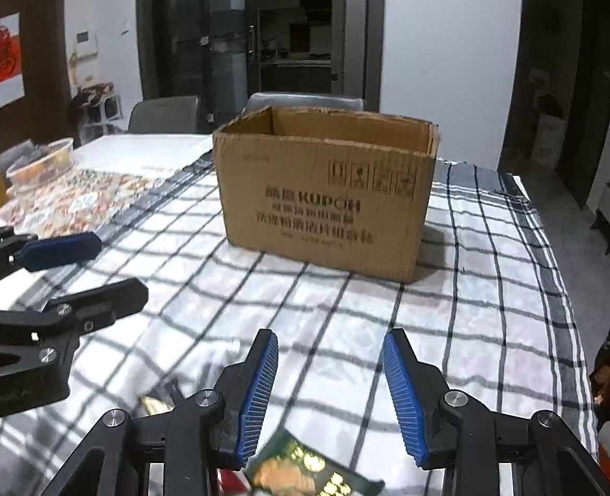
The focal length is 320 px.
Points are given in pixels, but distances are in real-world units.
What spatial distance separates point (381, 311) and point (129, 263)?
32.9cm

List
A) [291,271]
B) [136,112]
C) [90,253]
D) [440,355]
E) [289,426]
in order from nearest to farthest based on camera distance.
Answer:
1. [90,253]
2. [289,426]
3. [440,355]
4. [291,271]
5. [136,112]

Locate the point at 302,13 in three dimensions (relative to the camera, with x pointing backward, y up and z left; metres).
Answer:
(-3.100, 2.770, 0.090)

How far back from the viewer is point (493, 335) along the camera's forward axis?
27.4 cm

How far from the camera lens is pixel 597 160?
1.72m

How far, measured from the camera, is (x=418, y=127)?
370 millimetres

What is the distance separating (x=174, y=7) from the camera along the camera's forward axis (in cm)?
149.9

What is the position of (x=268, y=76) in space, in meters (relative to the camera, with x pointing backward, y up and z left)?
(-3.341, 1.974, 0.453)

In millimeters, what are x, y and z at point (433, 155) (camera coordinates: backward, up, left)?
(-255, 80, -110)

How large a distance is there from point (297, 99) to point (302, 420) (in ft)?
2.63

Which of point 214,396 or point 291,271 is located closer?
point 214,396

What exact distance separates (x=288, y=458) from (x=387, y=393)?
0.318ft

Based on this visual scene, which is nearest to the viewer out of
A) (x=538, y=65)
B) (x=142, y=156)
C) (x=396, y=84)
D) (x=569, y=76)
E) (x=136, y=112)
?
(x=142, y=156)

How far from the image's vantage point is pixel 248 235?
0.39 meters

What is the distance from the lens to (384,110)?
1.36 meters

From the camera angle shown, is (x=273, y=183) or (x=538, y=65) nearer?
(x=273, y=183)

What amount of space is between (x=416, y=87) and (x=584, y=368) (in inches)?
52.55

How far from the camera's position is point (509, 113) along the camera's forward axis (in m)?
1.13

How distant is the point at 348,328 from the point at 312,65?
11.333 feet

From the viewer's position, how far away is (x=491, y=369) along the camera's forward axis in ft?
0.80

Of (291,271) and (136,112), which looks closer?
(291,271)

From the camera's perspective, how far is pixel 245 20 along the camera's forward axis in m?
1.42

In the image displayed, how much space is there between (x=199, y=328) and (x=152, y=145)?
0.77 meters
